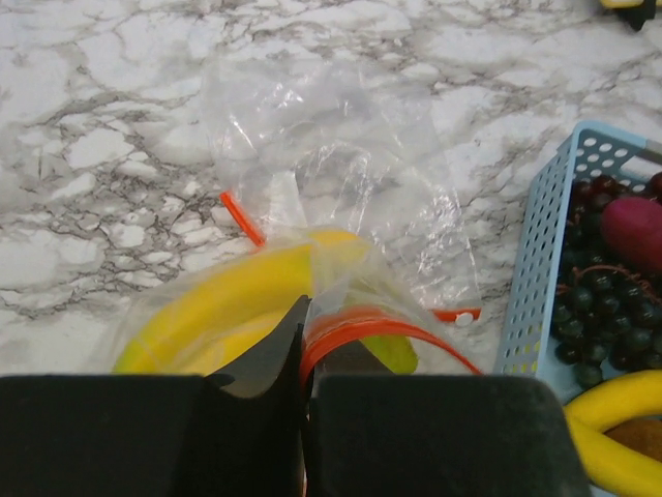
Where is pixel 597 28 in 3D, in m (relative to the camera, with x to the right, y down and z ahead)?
(0.332, -0.285, 0.507)

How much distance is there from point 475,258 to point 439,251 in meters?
0.036

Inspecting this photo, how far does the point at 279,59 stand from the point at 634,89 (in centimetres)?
42.1

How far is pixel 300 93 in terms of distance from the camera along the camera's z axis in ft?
1.395

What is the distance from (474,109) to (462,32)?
0.110m

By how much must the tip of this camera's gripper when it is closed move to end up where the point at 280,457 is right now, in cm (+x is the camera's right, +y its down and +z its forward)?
(0.0, 1.0, -9.2)

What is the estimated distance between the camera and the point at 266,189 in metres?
0.385

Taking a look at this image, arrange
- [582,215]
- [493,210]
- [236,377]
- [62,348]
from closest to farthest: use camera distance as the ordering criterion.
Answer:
1. [236,377]
2. [62,348]
3. [582,215]
4. [493,210]

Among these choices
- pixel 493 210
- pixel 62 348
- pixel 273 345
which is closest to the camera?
pixel 273 345

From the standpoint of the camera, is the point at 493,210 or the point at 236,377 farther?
the point at 493,210

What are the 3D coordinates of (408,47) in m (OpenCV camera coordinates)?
(0.084, -0.237, 0.463)

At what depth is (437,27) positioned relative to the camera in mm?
477

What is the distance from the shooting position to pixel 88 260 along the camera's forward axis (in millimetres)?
346

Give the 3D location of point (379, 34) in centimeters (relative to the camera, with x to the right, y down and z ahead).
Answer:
(5.1, -25.2, 46.4)

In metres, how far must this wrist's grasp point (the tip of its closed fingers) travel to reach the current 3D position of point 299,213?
0.240

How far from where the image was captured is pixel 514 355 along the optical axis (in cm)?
32.1

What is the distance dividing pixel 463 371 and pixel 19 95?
0.492 metres

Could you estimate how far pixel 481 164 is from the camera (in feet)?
1.382

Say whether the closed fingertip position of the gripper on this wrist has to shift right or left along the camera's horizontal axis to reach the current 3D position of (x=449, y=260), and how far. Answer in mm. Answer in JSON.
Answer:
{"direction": "right", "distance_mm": 115}

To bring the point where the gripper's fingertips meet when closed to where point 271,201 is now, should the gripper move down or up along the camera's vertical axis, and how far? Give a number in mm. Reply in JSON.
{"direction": "up", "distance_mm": 68}

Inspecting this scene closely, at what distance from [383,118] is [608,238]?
0.238 m

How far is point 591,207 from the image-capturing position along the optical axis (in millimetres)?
362

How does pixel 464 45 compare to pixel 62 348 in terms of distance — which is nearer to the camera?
pixel 62 348

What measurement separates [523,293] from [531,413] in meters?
0.343

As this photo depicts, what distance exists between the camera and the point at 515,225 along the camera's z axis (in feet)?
1.320

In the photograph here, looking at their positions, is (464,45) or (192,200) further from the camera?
(464,45)

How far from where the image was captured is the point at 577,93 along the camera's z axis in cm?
46.8
